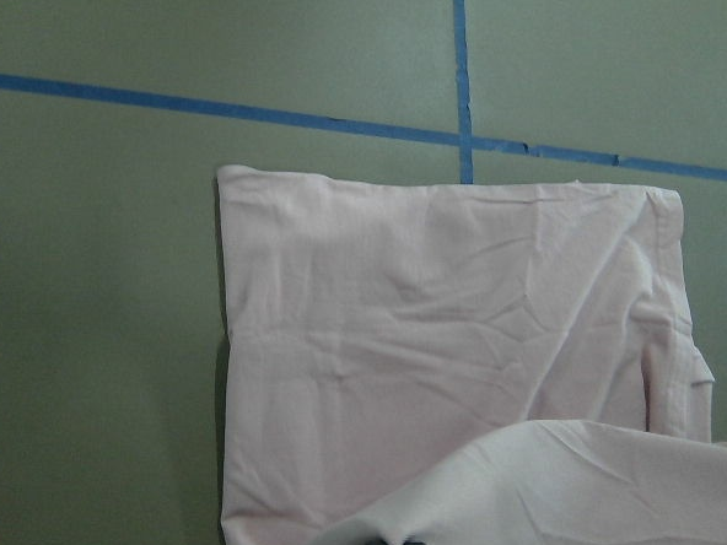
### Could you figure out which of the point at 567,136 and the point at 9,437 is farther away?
point at 567,136

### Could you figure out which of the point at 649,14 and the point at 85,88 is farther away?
point at 649,14

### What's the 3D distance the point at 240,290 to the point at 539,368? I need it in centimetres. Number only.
20.7

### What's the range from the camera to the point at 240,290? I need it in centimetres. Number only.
35.5

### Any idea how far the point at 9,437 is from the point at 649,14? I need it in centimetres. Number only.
56.8

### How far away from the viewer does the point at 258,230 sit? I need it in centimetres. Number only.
36.6

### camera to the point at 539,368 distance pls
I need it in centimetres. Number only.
39.1

